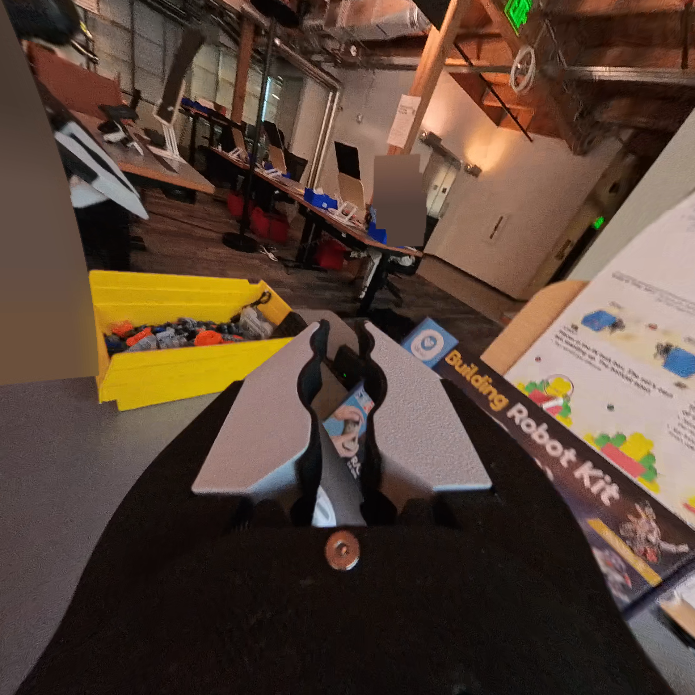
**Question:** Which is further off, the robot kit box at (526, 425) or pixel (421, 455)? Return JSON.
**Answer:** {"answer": "robot kit box at (526, 425)"}

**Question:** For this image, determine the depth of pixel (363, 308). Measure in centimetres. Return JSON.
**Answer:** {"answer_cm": 272.1}

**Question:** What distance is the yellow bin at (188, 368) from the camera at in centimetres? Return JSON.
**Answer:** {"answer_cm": 39.1}

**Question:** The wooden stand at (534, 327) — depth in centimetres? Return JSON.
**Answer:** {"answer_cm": 38.9}

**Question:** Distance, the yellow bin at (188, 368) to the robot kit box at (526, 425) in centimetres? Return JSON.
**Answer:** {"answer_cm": 41.1}

